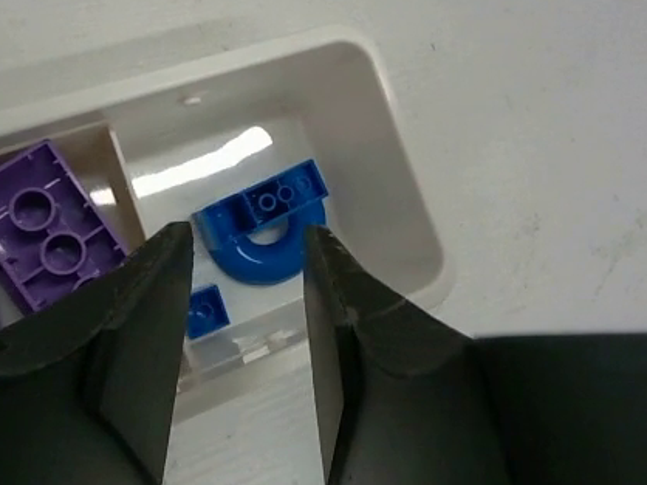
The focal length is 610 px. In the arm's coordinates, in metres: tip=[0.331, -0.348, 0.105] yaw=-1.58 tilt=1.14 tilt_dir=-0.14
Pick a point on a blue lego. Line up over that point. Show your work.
Blue lego: pixel (208, 313)
Spot straight below the gripper: (199, 265)
Offset right in the image ≈ 0.002 m
Offset up in the image ≈ -0.019 m
Image right, in the arm's axes = (cos(yaw), sin(yaw)) = (cos(-1.58), sin(-1.58)) = (-0.009, -1.000)
Image up, in the arm's axes = (-sin(yaw), cos(yaw)) = (1.000, -0.009)
Move = offset right · image right + offset up · image up = 0.002 · (-0.009, -1.000) + (-0.019) · (1.000, -0.009) = (-0.019, -0.002) m
Target = tip + move = (0.331, -0.348) + (-0.019, -0.002) = (0.312, -0.350) m
Distance to move = √((-0.019)² + (-0.002)²) = 0.019 m
Lined up before the move (within 0.02 m)? 0.019 < 0.02, so yes
